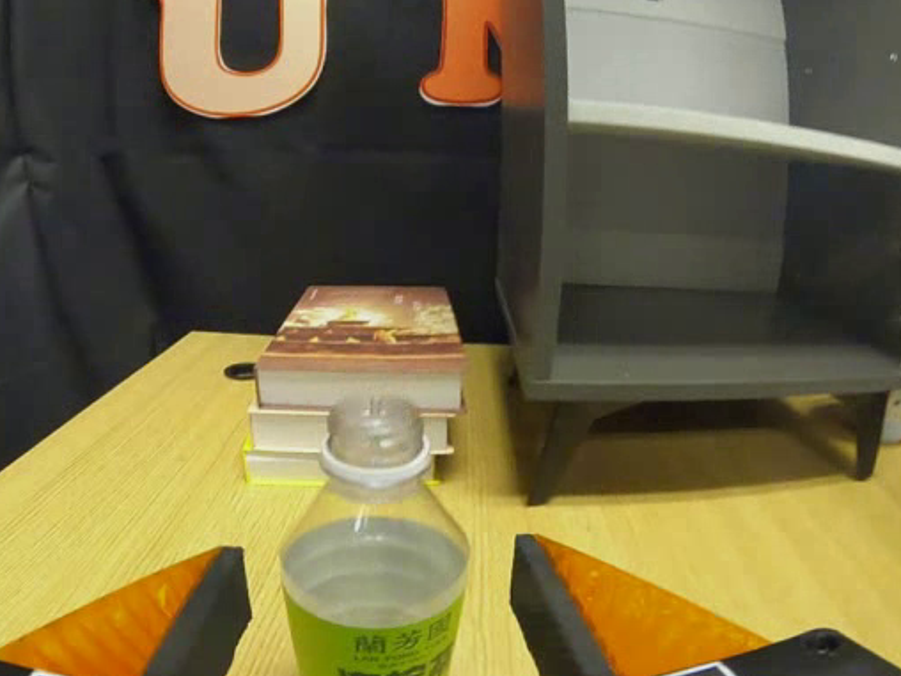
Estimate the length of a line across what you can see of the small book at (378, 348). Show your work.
Physical size: about 16.9 cm
Opposite edges: (266, 344), (464, 352)
Apparent size = sqrt((464 - 266)^2 + (352 - 344)^2) = 198 px
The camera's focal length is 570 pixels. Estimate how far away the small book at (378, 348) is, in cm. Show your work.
Distance from the camera = focal length * physical size / apparent size = 570 * 16.9 / 198 = 48.7 cm
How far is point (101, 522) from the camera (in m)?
0.377
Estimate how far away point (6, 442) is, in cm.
72.5
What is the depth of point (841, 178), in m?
0.436
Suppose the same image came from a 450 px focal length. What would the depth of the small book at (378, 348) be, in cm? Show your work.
Distance from the camera = focal length * physical size / apparent size = 450 * 16.9 / 198 = 38.4 cm
